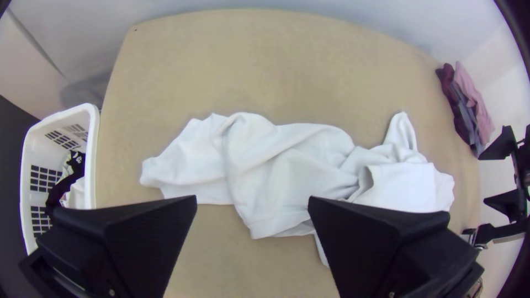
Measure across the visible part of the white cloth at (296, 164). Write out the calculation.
Actual size: about 15.6 cm
Endpoints: (296, 123), (297, 235)
Apparent size = sqrt((297 - 296)^2 + (235 - 123)^2) = 112 px
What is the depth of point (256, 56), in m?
0.323
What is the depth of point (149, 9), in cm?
31.9
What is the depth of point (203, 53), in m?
0.318
